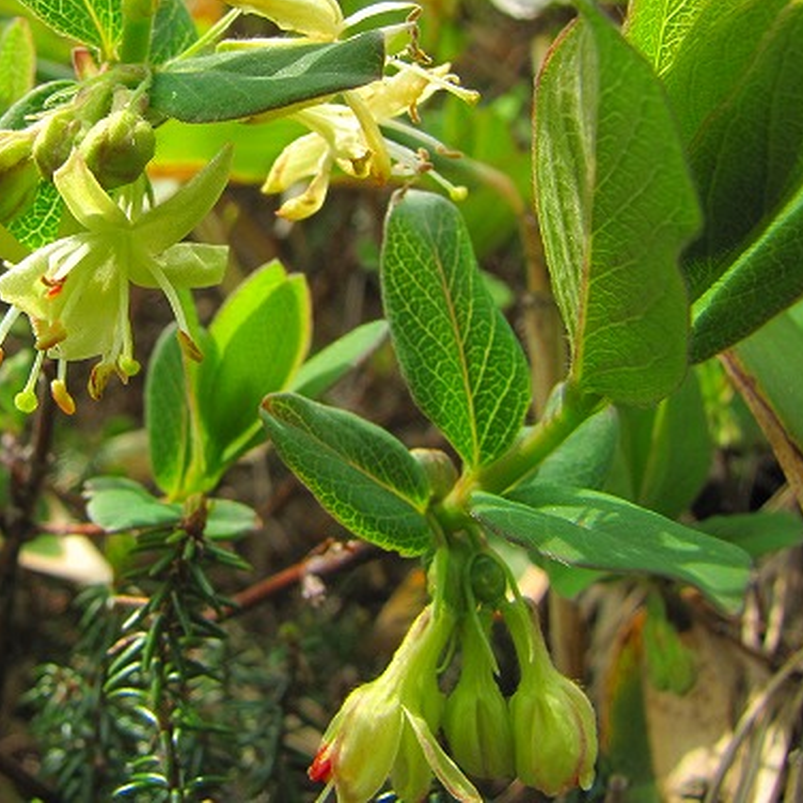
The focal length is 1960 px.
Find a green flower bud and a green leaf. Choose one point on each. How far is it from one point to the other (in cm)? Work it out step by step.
Green flower bud: at (547, 716), depth ≈ 12.7 cm
Green leaf: at (611, 214), depth ≈ 11.7 cm
Gap across the image ≈ 3.2 cm
Depth gap = 12.7 − 11.7 = 1.0 cm
Distance = √(gap across the image² + depth gap²) = √(3.2² + 1.0²) = 3.4 cm
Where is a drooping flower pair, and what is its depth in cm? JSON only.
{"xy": [95, 272], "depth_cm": 12.6}
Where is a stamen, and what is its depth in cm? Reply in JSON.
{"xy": [176, 312], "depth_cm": 12.5}
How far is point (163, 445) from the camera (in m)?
0.16
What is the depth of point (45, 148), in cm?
12.0
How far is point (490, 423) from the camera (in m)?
0.14
